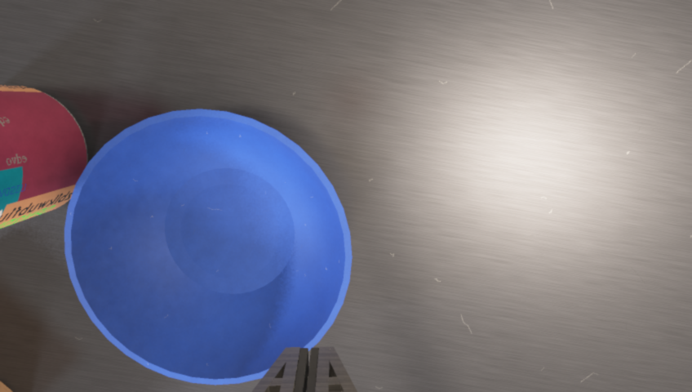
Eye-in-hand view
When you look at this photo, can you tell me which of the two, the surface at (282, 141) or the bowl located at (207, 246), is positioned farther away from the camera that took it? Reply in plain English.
Between the surface at (282, 141) and the bowl located at (207, 246), the one lying at greater depth is the bowl located at (207, 246).
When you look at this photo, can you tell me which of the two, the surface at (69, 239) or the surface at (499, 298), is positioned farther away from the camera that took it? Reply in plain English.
Between the surface at (69, 239) and the surface at (499, 298), the one lying at greater depth is the surface at (499, 298).
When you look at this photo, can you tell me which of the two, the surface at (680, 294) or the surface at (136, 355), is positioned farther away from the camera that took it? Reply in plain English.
Between the surface at (680, 294) and the surface at (136, 355), the one lying at greater depth is the surface at (680, 294).
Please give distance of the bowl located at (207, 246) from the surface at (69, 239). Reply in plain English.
Taking depth into account, the bowl located at (207, 246) and the surface at (69, 239) are 64 millimetres apart.
